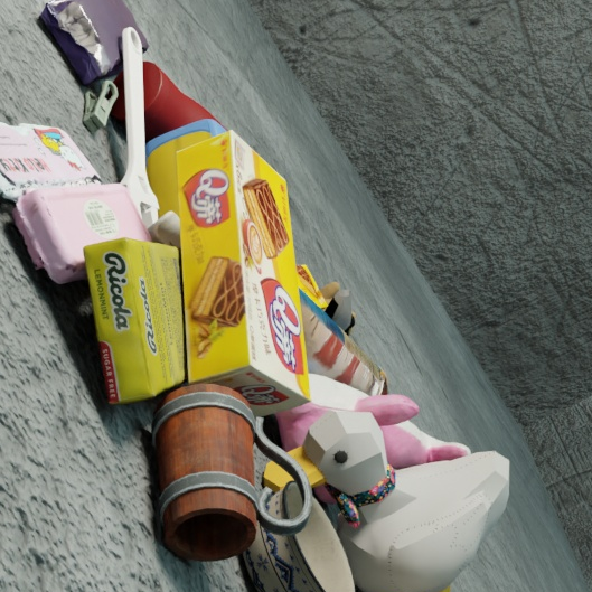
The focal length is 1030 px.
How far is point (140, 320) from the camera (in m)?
0.815
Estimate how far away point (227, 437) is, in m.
0.735
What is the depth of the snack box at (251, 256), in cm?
90.0
